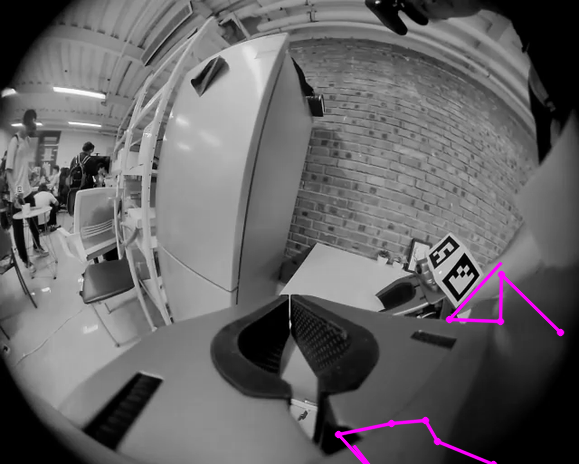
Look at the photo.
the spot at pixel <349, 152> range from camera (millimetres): 730
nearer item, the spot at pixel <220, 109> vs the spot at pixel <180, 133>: spot at pixel <220, 109>
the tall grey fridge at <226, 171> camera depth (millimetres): 308
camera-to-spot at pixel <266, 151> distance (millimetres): 369
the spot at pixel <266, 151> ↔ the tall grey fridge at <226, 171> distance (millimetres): 137
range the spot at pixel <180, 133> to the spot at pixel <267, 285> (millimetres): 809
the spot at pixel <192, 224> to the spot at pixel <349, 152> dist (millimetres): 882
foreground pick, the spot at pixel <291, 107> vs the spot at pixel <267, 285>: spot at pixel <291, 107>
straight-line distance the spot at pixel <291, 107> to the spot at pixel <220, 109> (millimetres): 269
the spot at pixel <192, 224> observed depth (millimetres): 379
